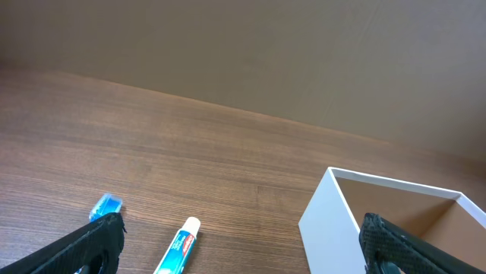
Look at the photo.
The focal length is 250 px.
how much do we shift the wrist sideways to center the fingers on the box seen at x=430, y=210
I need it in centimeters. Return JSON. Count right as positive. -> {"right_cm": 24.5}
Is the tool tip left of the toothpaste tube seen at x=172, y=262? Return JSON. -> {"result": false}
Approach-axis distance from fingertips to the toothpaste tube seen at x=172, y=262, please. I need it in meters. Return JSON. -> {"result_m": 0.086}
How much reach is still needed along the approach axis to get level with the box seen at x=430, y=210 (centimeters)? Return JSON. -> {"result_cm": 17.4}
